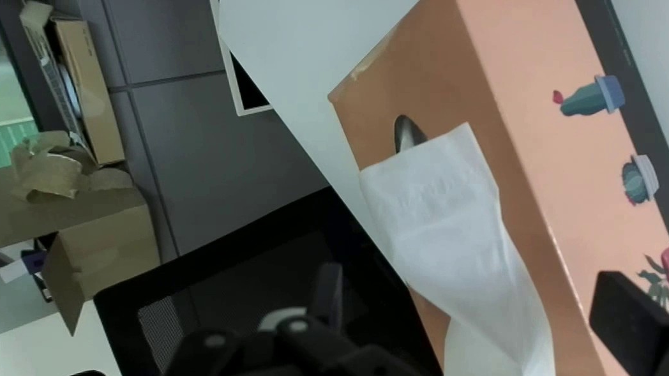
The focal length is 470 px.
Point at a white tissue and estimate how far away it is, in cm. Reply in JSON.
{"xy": [456, 248], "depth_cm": 18.1}
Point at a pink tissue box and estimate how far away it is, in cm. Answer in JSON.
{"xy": [539, 186], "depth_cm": 19.5}
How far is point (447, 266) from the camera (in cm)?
18.0
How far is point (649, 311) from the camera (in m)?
0.128
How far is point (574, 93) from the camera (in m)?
0.220
